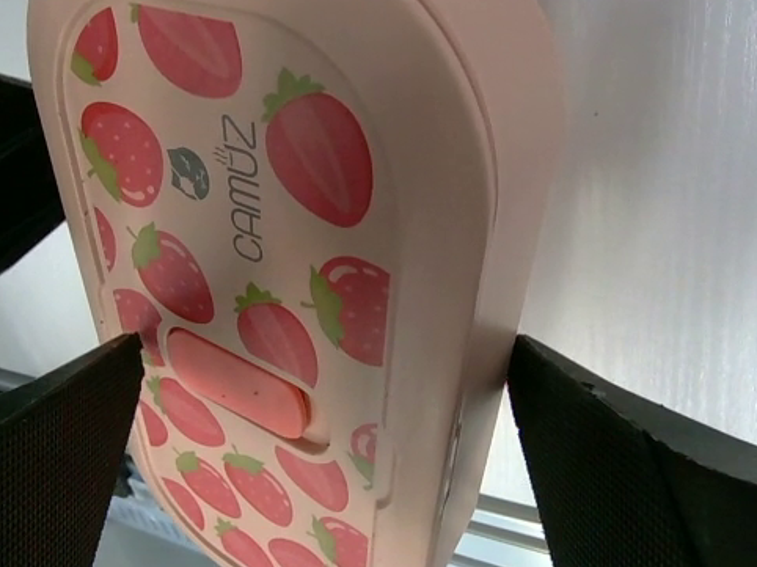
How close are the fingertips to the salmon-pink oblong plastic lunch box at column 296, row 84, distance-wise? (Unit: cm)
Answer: 7.2
